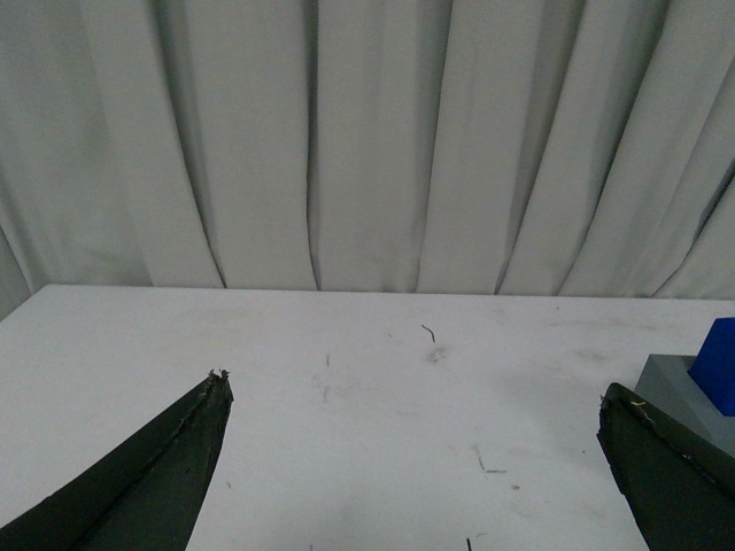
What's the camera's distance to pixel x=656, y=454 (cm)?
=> Around 8.1 cm.
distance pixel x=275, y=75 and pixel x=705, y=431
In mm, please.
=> Around 457 mm.
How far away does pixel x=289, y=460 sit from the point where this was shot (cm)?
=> Around 39.0 cm.
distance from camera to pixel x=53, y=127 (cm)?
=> Around 48.6 cm.
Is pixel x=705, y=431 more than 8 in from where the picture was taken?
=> Yes.
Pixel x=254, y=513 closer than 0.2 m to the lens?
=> No.
